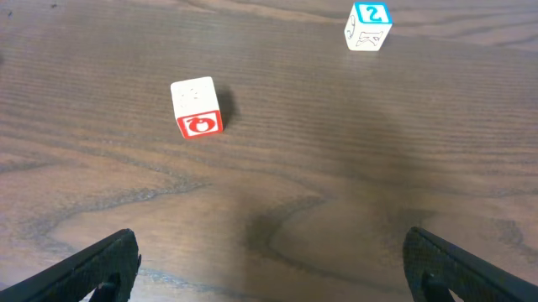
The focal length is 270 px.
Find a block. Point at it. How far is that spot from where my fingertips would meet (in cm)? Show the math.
Where the fingertips would meet: pixel (265, 249), depth ≈ 9.5 cm
Block: pixel (368, 25), depth ≈ 23.2 cm
Ahead = object depth − fingertip depth = 23.2 − 9.5 = 13.7 cm
Right of the fingertips ≈ 8.8 cm
Down from the fingertips ≈ -14.2 cm
Straight-line distance = √(ahead² + right² + down²) = √(13.7² + 8.8² + (-14.2)²) = 21.6 cm
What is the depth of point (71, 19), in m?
0.259
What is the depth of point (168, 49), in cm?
24.7
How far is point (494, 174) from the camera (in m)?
0.203
